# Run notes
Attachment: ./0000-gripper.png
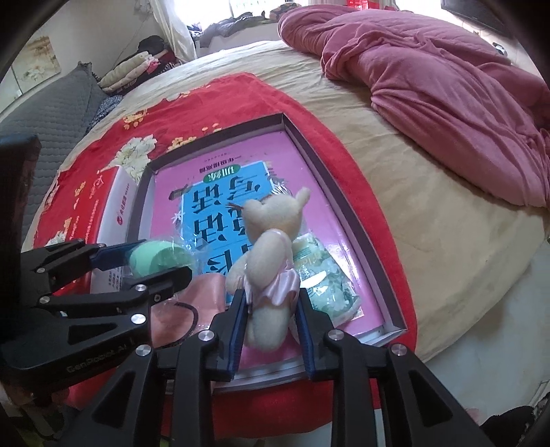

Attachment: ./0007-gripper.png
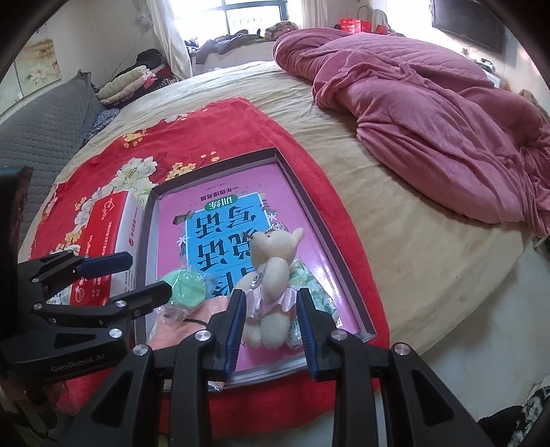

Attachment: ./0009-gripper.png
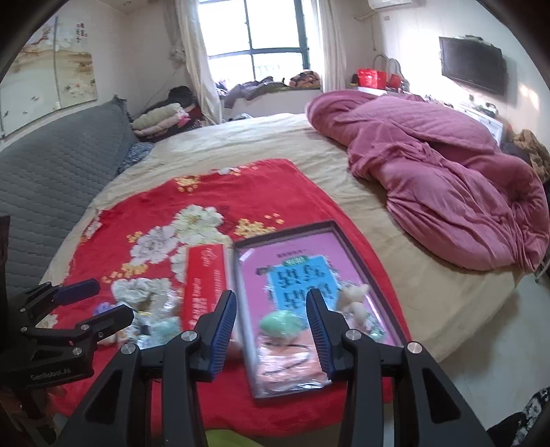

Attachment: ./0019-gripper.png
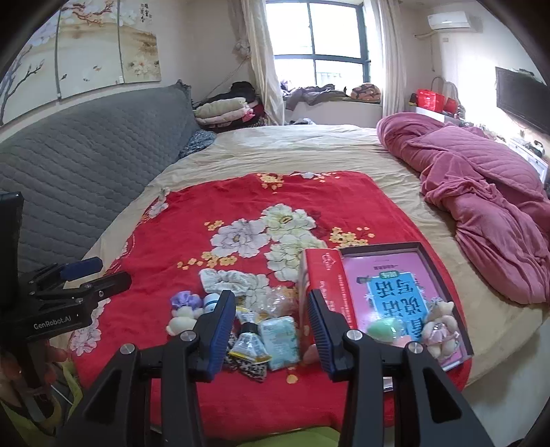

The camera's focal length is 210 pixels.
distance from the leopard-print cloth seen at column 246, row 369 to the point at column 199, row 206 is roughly 56.3 cm
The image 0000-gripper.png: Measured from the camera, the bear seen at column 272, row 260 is 10.1 cm away.
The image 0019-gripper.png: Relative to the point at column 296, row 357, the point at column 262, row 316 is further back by 5.9 cm.
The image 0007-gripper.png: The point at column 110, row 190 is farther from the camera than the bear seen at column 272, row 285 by 25.4 cm.
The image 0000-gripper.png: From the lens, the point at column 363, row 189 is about 19.9 cm away.
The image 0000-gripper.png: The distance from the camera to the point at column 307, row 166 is 23.9 cm.
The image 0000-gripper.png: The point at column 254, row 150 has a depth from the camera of 27.2 cm.
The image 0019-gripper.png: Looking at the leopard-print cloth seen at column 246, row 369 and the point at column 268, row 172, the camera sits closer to the leopard-print cloth seen at column 246, row 369.
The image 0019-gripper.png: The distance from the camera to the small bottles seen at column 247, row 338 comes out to 29.4 cm.
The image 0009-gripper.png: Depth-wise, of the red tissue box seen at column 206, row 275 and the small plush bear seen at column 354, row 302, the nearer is the small plush bear.
